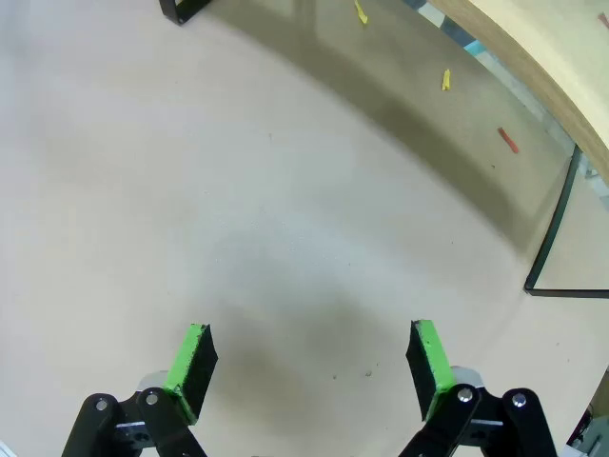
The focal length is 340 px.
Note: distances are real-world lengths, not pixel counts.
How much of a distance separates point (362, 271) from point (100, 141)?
0.23 meters

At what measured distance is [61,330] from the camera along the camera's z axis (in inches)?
8.65

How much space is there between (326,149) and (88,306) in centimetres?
22.1

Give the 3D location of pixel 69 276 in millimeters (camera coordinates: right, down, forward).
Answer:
(-183, 33, 225)

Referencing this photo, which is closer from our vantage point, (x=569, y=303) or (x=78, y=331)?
(x=78, y=331)

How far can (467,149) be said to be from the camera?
273mm

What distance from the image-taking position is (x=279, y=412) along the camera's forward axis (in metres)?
0.24

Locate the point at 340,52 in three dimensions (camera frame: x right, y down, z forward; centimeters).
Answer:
(3.1, -15.6, 26.6)

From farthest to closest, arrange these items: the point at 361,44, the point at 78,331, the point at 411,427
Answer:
1. the point at 361,44
2. the point at 411,427
3. the point at 78,331

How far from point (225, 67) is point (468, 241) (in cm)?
24.7

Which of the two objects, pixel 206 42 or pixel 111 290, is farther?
pixel 206 42

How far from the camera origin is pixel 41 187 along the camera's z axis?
227 millimetres

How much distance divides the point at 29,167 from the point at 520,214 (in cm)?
44.0

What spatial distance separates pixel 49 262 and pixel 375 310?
262mm

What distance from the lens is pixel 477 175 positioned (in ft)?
0.89

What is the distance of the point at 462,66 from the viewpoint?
0.929 feet

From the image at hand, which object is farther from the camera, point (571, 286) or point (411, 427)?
point (571, 286)

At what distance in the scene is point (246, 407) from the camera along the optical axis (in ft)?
0.77

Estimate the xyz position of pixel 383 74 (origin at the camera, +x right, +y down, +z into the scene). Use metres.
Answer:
(0.068, -0.138, 0.269)

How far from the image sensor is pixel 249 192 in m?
0.25

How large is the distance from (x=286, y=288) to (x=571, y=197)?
309mm

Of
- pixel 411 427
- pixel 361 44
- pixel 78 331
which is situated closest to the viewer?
pixel 78 331

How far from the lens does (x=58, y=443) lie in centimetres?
20.8
